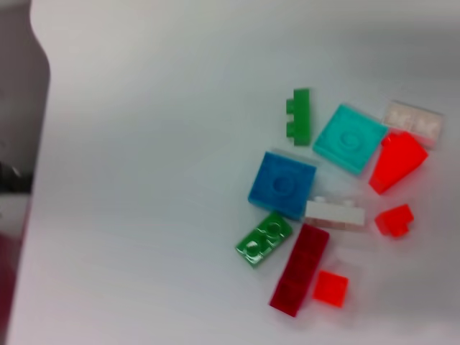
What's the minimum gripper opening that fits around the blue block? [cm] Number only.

3.2

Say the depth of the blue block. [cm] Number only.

24.7

